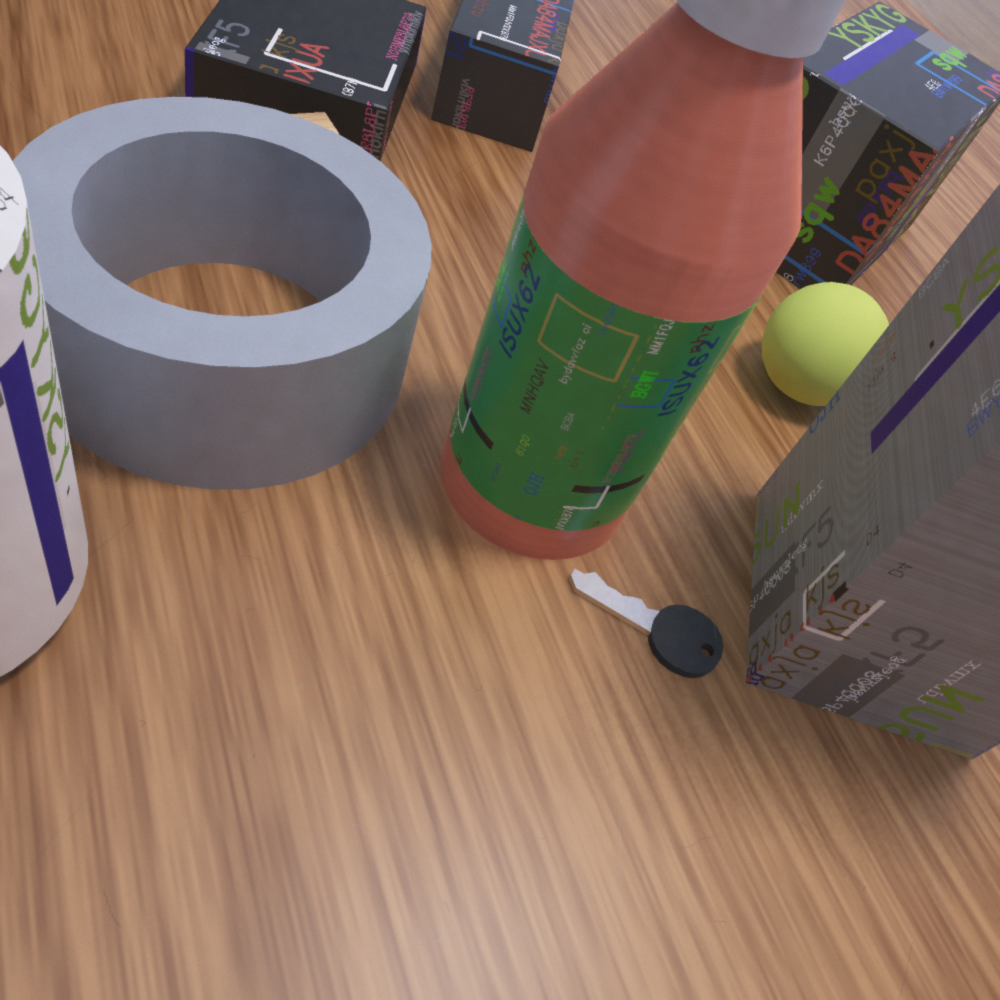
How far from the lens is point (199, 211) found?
11.16 inches

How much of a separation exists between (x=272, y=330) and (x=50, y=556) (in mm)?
73

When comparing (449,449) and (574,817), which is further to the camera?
(449,449)

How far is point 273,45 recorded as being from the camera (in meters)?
0.338

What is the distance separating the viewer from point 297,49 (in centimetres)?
34.1

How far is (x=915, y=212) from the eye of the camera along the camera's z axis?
403mm

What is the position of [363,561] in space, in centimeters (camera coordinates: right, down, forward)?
(-3.7, 1.7, 24.7)

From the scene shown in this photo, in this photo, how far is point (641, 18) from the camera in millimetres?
494

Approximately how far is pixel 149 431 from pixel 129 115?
0.097 meters

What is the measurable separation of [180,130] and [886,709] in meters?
0.254

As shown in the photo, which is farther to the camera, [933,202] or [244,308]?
[933,202]

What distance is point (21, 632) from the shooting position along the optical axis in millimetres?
195

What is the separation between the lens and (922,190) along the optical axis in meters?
0.363

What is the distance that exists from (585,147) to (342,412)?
0.326 ft

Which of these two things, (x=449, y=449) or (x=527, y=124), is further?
(x=527, y=124)

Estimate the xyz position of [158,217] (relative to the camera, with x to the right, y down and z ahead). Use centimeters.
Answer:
(-10.3, -8.5, 27.7)

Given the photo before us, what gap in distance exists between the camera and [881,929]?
222 mm
